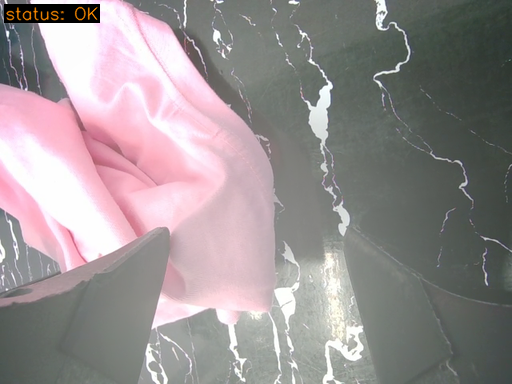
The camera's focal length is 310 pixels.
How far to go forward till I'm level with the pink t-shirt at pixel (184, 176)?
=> About 0.034 metres.
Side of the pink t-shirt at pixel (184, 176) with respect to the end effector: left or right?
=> Left.
